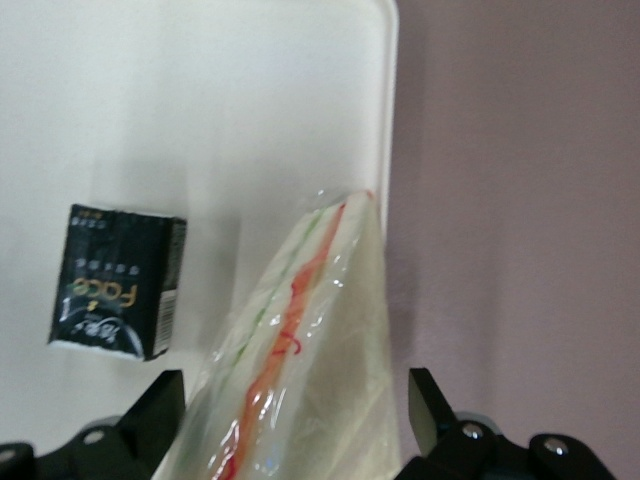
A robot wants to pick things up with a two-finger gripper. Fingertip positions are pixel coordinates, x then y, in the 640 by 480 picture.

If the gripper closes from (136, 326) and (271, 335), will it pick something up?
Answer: No

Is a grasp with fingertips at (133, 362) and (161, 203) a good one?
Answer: Yes

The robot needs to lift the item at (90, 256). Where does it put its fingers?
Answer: [[110, 357], [132, 201]]

